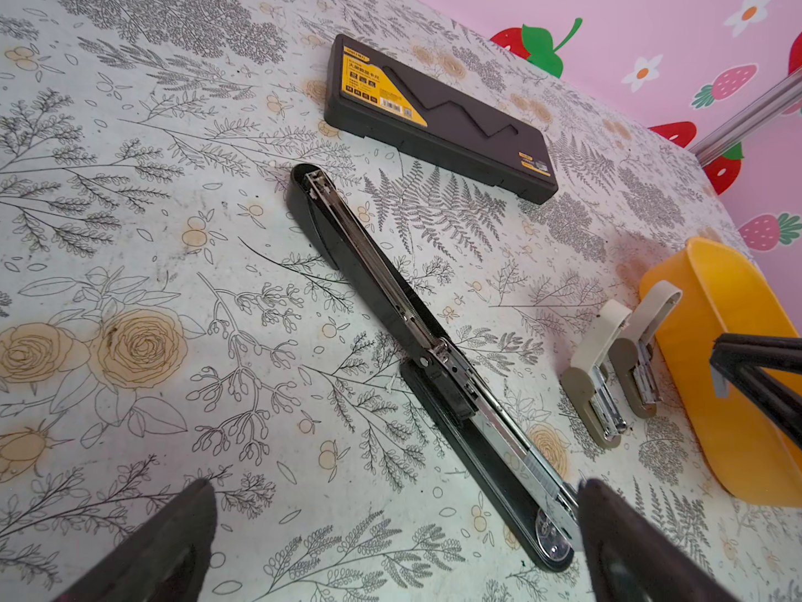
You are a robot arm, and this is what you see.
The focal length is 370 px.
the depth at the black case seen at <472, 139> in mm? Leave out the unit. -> 357
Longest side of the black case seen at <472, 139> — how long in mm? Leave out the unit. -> 248
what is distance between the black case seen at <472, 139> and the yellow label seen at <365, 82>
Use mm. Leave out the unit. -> 111
